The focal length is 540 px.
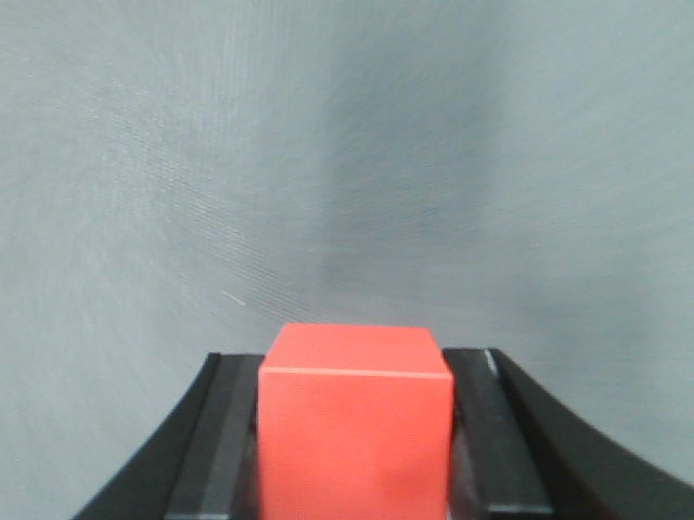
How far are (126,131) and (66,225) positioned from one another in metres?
0.040

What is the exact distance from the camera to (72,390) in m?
0.193

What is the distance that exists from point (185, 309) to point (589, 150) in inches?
6.07

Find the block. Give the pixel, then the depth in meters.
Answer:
[355, 424], 0.097 meters

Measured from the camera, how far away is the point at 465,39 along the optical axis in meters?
0.193

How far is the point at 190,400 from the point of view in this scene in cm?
9.8

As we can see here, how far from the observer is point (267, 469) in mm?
98

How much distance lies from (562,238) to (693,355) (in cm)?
6.0

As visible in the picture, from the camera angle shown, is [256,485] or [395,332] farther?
[395,332]

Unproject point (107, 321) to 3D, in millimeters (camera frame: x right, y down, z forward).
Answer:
(-86, 28, 194)

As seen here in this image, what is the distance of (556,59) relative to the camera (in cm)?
19.2

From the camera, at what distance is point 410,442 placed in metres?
0.098

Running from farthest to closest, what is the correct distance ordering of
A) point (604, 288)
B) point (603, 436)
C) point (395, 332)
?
point (604, 288)
point (395, 332)
point (603, 436)

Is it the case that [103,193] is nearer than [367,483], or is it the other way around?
[367,483]

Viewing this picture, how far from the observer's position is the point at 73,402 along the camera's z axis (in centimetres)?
19.3

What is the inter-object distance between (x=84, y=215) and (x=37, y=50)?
6.3cm

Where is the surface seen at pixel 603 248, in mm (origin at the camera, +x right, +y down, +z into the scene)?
(90, 2, 189)

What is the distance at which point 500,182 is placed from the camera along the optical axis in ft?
0.628
